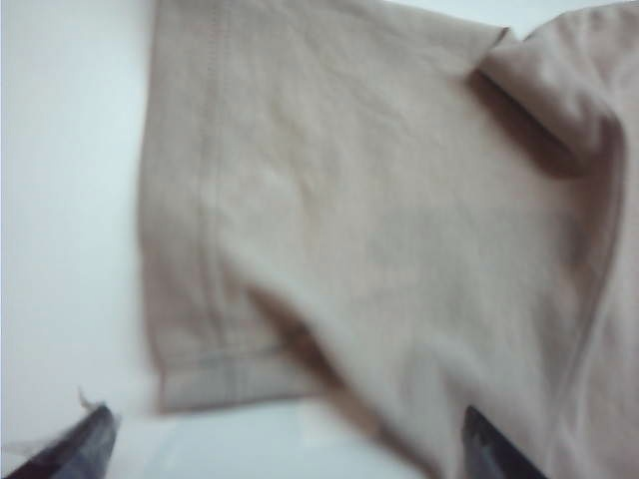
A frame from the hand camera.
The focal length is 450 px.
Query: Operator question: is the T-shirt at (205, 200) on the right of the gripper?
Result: No.
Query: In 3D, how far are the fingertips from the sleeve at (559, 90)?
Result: I'd put it at 20.3 cm.
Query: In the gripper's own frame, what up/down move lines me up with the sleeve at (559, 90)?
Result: Shift 3.7 cm up.
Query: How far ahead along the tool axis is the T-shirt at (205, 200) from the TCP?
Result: The T-shirt at (205, 200): 8.6 cm.
